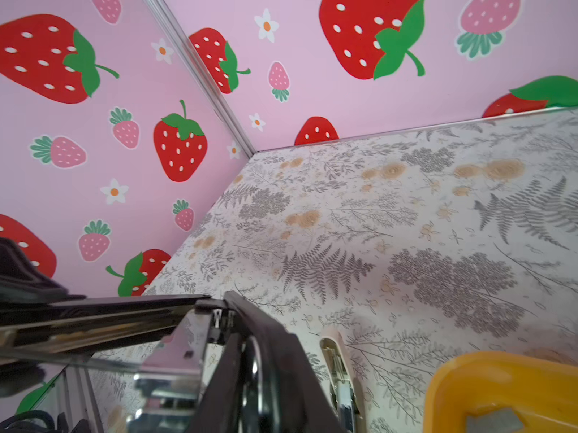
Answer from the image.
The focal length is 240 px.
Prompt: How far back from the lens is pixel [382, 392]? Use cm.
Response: Pixel [382, 392] sits about 26.4 centimetres away.

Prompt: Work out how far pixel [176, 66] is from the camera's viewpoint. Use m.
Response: It's 0.677 metres away.

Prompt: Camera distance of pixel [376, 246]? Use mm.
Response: Somewhere near 378 millimetres.

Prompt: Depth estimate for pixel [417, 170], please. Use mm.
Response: About 441 millimetres from the camera.

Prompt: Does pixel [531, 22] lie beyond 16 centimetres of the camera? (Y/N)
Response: Y

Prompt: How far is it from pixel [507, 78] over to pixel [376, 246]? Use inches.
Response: Around 13.1 inches.

